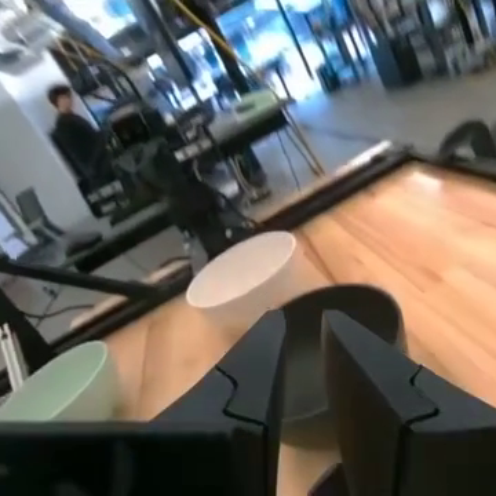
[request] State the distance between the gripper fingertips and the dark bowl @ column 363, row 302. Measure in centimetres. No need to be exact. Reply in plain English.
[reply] Around 29 cm, I'd say.
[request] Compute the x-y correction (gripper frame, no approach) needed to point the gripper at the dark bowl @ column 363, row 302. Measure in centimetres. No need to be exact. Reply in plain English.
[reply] Go 7 cm right and 12 cm down.
